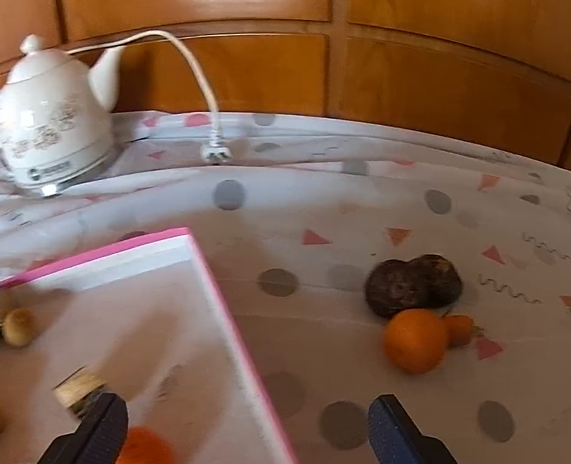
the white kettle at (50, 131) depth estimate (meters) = 0.36
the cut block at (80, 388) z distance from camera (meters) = 0.16
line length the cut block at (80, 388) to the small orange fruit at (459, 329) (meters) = 0.24
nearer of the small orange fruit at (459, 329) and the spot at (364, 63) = small orange fruit at (459, 329)
